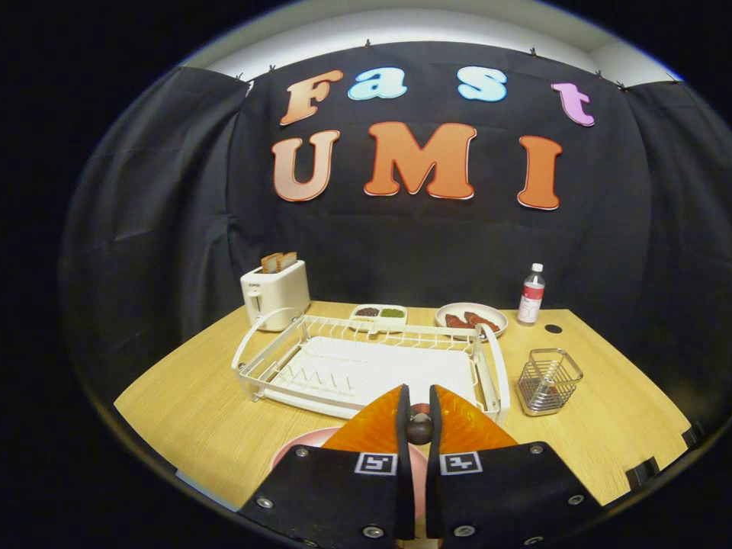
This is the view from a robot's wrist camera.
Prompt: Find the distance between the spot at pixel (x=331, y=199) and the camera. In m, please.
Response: 0.82 metres

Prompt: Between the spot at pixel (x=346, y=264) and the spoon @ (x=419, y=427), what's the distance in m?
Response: 0.79 metres

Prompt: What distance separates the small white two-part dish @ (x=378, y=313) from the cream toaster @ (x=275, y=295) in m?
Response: 0.29 metres

